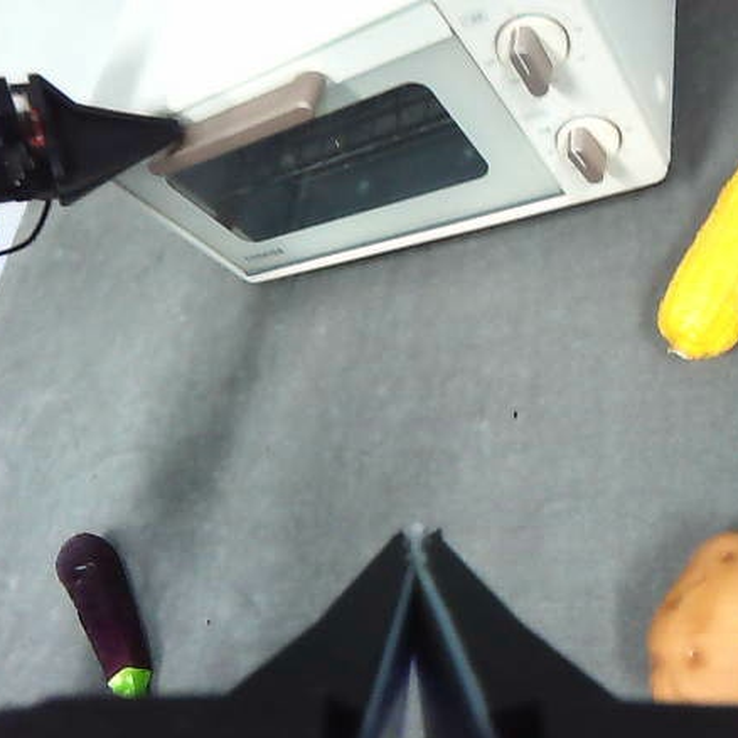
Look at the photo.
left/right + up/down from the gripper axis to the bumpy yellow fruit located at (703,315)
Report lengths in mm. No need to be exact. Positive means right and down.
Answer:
[149, 31]
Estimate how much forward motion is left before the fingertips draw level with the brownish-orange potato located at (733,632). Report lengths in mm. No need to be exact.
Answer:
150
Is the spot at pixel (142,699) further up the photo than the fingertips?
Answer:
no
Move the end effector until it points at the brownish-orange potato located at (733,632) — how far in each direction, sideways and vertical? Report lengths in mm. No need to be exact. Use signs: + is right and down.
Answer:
[132, 136]
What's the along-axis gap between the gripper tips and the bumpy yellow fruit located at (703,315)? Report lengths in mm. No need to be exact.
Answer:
276
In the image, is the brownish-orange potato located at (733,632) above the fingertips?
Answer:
no
